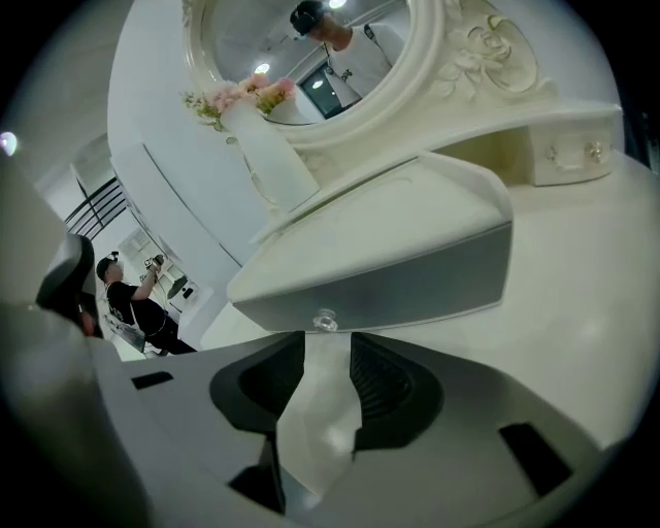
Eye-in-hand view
Given the surface at 470,269 and the surface at 208,213, the farther one from the lens is the surface at 208,213.
The 3D distance between the surface at 345,122 and the surface at 208,213 comes to 0.769 m.
From where the picture was taken, the surface at 400,325 is about 0.108 m away.
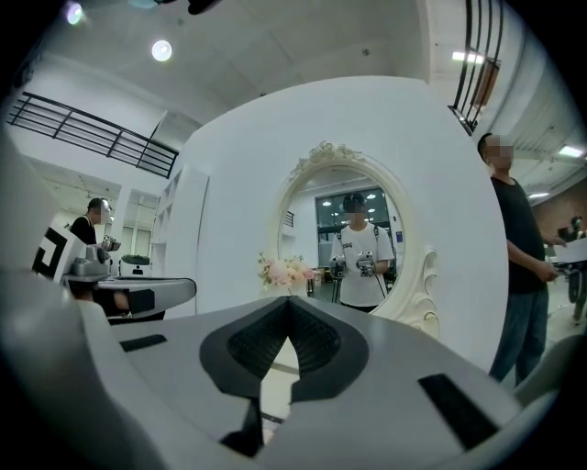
Given the surface at 221,245 and the surface at 253,218, the farther one from the lens is the surface at 221,245.
The 3D distance between the surface at 205,147 and the surface at 253,218 comes to 1.482 m.
From where the picture was taken, the surface at 205,147 is about 1.369 m away.
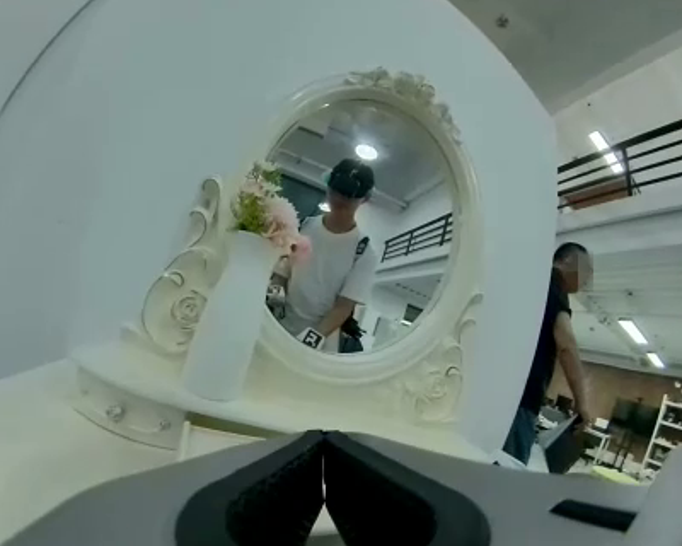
Given the surface at 183,140 and the surface at 104,345, the farther one from the lens is the surface at 183,140.
The 3D distance between the surface at 249,389 and the surface at 457,464 comes to 0.401 m.
From where the picture was taken, the surface at 219,229 is about 0.411 m away.
